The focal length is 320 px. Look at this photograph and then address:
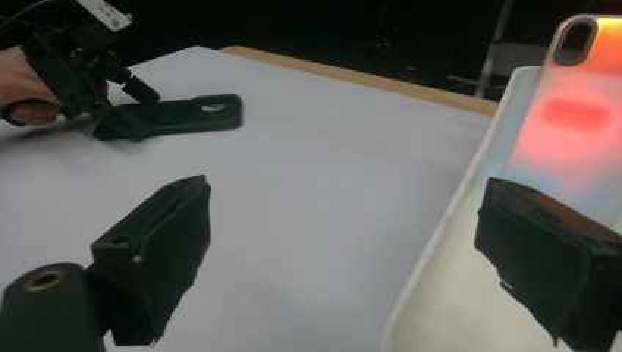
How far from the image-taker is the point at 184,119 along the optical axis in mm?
371

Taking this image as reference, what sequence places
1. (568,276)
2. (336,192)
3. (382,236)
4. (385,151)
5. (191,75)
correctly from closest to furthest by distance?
1. (568,276)
2. (382,236)
3. (336,192)
4. (385,151)
5. (191,75)

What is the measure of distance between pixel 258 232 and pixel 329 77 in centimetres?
38.1

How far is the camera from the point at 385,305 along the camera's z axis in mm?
194

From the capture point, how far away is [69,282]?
58mm

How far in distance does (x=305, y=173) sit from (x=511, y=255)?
22.9 centimetres

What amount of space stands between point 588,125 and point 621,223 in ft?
0.243

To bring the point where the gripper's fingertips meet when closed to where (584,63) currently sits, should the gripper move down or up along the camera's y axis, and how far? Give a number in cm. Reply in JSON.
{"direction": "up", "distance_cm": 8.5}

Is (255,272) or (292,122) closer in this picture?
(255,272)

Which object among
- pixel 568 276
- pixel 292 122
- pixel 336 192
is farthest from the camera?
pixel 292 122

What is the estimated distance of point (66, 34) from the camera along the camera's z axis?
30.3 centimetres

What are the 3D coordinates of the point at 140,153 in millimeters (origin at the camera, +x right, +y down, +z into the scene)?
(-179, -23, 334)

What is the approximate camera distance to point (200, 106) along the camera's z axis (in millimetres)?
400

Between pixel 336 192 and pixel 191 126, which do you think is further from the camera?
pixel 191 126

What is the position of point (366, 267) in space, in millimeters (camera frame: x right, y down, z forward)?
(38, 63, 217)

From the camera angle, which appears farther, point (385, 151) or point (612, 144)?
point (385, 151)

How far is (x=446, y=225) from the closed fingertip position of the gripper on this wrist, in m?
0.045

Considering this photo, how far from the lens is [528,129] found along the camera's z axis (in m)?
0.246

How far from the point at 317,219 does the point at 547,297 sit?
19.0 centimetres

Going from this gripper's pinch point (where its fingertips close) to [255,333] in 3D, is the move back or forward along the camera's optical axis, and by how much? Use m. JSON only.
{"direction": "forward", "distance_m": 0.070}

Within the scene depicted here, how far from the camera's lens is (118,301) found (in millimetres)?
63

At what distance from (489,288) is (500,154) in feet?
0.367

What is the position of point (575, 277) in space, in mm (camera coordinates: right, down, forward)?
(52, 20, 62)

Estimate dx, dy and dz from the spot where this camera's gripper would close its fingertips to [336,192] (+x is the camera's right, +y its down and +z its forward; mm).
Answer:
(14, 9, 166)

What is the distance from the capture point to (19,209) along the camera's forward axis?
10.59 inches

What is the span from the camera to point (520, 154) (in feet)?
0.821

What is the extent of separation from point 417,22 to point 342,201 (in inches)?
75.72
